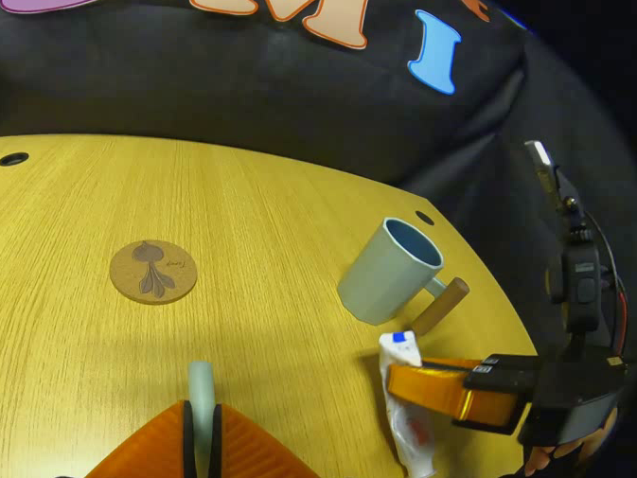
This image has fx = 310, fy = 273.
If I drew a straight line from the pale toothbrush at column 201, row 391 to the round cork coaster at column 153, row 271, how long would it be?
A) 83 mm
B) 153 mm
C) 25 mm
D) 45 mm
B) 153 mm
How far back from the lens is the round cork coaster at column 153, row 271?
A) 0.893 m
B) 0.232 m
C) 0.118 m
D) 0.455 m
B) 0.232 m
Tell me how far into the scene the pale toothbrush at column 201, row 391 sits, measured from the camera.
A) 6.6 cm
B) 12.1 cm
B) 12.1 cm
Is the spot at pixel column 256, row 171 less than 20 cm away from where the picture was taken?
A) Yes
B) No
B) No
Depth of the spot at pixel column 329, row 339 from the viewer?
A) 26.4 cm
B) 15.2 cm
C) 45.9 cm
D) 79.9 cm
A) 26.4 cm
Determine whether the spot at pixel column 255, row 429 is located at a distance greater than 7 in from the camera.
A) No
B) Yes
A) No
